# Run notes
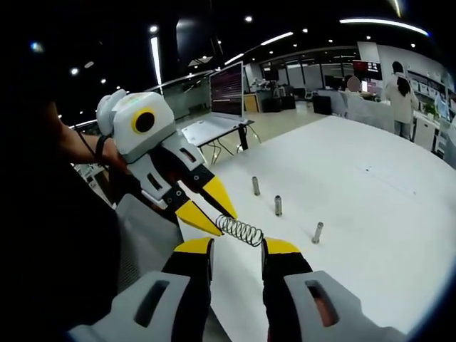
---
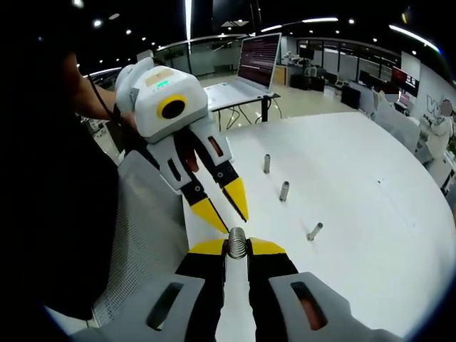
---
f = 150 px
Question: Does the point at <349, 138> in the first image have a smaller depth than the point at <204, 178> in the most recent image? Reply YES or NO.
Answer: NO

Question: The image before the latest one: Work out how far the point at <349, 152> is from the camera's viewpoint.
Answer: about 481 millimeters

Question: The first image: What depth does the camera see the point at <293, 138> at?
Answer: about 691 millimeters

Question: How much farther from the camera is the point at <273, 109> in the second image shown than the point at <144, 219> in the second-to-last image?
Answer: 2411 millimeters

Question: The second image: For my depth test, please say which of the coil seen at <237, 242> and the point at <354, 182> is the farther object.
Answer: the point at <354, 182>

